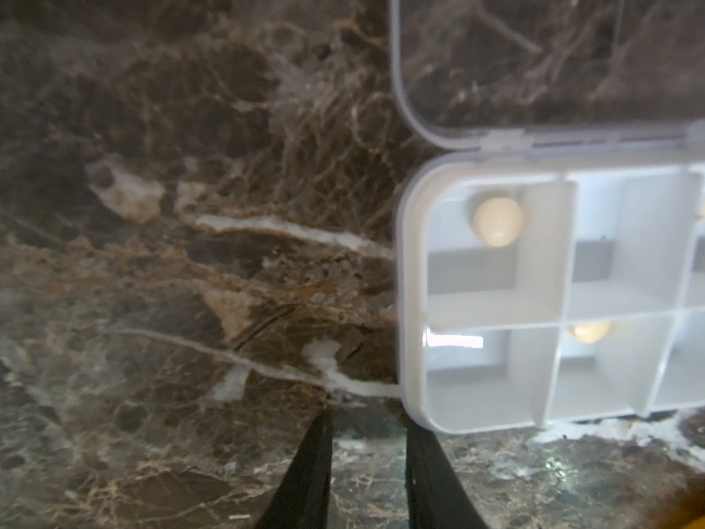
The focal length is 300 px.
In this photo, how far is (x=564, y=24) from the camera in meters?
0.066

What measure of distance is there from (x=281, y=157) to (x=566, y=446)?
0.132 metres

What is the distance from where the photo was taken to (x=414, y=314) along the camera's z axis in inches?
3.09

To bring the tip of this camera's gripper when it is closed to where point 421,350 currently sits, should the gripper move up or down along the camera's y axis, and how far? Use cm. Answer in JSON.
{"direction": "up", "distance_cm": 2.8}

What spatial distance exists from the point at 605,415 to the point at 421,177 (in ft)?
0.314

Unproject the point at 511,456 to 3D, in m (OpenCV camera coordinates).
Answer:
(0.058, 0.065, 0.104)

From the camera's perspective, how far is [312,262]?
0.081m

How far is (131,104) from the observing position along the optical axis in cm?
6.9

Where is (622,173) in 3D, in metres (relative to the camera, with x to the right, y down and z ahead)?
(0.068, -0.021, 0.071)

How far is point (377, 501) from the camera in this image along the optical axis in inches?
4.24

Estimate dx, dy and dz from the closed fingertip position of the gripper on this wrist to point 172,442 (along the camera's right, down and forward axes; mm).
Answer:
(-62, 2, 2)

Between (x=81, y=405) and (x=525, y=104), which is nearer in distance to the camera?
(x=525, y=104)

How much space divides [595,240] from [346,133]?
2.98 inches

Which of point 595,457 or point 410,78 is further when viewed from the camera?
point 595,457

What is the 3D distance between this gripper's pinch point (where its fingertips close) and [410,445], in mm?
14

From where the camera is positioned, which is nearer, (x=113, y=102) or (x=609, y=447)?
(x=113, y=102)

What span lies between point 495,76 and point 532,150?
1.9 centimetres

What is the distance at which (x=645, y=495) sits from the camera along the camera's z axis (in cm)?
11.3

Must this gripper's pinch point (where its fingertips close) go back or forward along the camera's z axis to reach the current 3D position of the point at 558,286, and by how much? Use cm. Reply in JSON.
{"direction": "back", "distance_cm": 1.9}

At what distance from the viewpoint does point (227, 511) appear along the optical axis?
4.19 inches

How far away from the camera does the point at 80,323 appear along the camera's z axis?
0.084 m

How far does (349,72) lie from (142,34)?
1.73 inches

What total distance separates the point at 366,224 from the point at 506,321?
0.149ft

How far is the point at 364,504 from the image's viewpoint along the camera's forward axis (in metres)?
0.108

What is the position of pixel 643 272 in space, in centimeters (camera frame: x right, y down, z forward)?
(8.3, 0.2, 8.0)
